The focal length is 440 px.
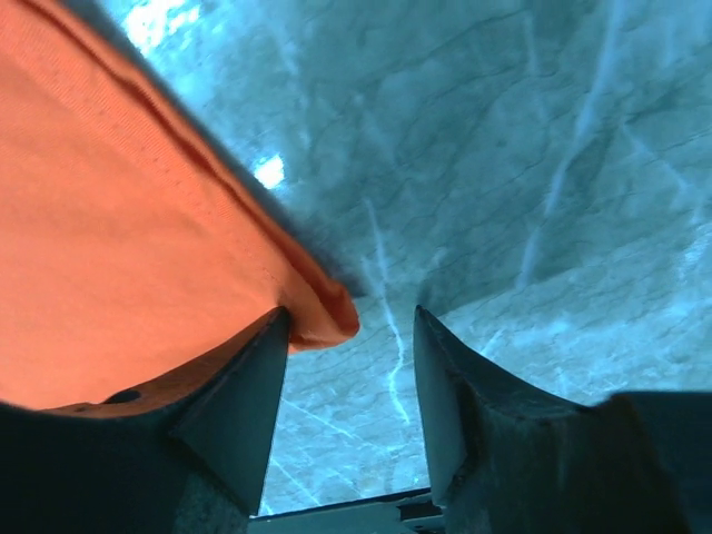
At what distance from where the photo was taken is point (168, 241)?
13.5cm

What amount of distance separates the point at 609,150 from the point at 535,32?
0.035 metres

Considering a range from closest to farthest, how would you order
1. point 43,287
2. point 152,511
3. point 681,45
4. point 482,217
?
1. point 152,511
2. point 681,45
3. point 482,217
4. point 43,287

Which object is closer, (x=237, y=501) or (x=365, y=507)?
(x=237, y=501)

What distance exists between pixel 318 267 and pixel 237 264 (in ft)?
0.085

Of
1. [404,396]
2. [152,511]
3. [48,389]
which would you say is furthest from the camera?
[48,389]

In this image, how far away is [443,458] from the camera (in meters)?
0.092

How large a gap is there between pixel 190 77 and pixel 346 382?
132mm

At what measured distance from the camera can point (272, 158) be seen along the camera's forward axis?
0.112 meters

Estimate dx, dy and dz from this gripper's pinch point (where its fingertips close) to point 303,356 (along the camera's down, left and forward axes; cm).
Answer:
(1.8, 1.9, 2.6)

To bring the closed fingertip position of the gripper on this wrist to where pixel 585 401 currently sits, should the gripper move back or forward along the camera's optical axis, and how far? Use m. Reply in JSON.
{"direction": "forward", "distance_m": 0.034}

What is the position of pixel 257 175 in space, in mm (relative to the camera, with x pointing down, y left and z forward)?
(-24, 29, 116)

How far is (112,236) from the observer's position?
136 millimetres

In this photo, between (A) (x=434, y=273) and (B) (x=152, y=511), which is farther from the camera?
(A) (x=434, y=273)

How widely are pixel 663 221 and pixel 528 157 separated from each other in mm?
44

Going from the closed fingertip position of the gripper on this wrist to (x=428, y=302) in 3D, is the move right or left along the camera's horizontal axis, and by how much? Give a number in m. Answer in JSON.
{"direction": "right", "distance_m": 0.027}

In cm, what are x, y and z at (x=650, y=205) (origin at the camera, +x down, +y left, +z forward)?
(-1.6, -7.5, 11.3)

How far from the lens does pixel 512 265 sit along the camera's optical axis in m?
0.132

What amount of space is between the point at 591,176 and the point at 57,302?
0.184 metres

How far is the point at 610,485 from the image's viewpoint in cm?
3.5

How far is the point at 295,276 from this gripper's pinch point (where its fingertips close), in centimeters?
2.6

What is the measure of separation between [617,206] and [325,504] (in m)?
0.284

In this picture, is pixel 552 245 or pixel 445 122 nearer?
pixel 445 122

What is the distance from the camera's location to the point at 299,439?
0.233 meters

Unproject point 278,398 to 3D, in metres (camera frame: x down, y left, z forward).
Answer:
(0.041, 0.026, 0.133)

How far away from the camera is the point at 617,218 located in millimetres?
117

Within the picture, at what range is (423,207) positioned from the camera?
0.120 metres
